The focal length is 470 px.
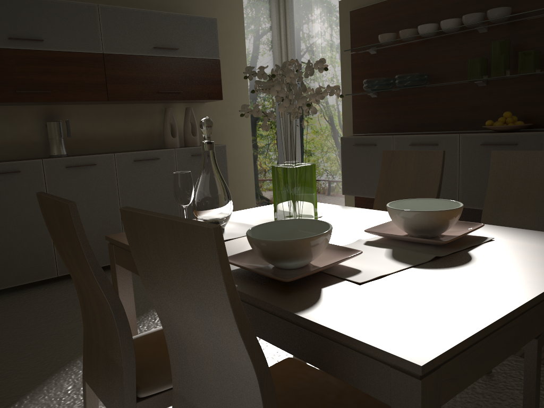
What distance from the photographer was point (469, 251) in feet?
4.41

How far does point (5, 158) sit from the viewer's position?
3.86 metres

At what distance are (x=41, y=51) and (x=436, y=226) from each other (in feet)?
11.2

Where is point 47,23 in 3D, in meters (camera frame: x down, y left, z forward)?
(-1.40, 1.74, 3.66)

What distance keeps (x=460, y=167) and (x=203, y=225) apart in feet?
10.7

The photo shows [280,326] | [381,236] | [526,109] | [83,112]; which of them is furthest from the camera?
[83,112]

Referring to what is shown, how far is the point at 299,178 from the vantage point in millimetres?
1565

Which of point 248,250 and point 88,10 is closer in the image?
point 248,250

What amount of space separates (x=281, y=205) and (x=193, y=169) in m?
3.09

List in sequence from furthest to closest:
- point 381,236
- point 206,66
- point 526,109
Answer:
point 206,66 → point 526,109 → point 381,236

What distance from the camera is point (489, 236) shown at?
1495 millimetres

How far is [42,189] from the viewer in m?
3.75

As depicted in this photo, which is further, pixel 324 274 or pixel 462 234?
pixel 462 234

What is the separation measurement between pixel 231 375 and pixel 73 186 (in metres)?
3.37

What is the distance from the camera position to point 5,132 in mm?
3844

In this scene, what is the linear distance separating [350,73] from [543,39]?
1.86 m

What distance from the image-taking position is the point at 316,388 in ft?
4.08

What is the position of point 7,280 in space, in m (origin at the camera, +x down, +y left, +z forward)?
(0.59, 2.05, 3.65)

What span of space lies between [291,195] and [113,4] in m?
3.59

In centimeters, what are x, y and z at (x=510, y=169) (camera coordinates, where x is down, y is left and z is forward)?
(-15, -100, 198)

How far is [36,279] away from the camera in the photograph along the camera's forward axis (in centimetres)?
378

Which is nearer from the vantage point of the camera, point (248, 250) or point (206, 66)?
point (248, 250)

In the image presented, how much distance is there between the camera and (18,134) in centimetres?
391
